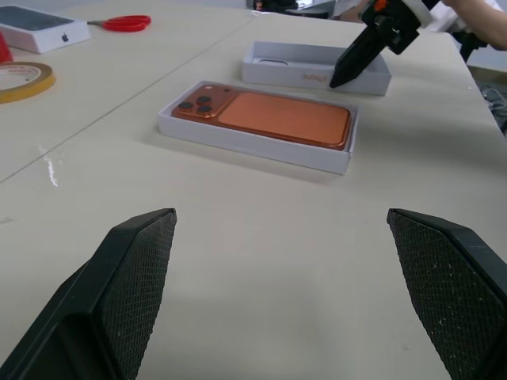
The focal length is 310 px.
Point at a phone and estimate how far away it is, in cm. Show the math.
Location: (277, 116)
Endpoints: (186, 98), (348, 130)
Size in pixels = sqrt((348 - 186)**2 + (130 - 98)**2) = 165 px
Real size ~ 15.5 cm
Distance from the camera = focal length * real size / size in pixels = 310 * 15.5 / 165 = 29.1 cm
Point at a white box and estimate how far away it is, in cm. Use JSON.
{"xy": [315, 157], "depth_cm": 25.1}
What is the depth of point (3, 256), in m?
0.182
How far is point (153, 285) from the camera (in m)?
0.082
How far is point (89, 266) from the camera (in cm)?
6.4
